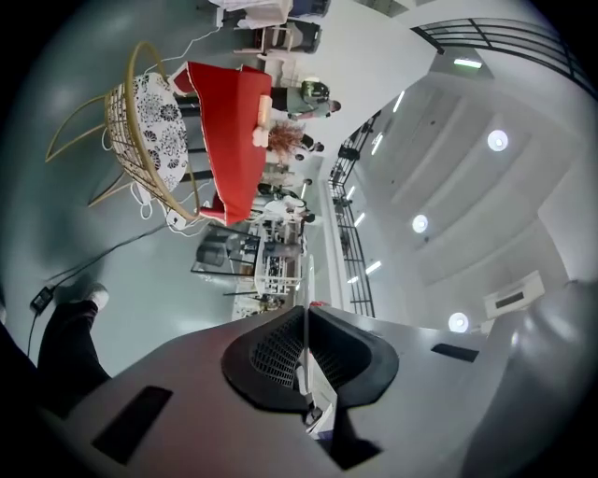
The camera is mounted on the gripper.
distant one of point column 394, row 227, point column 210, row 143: Point column 394, row 227.
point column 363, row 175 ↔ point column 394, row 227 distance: 4.08 m.
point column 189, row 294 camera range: 1.35 m.
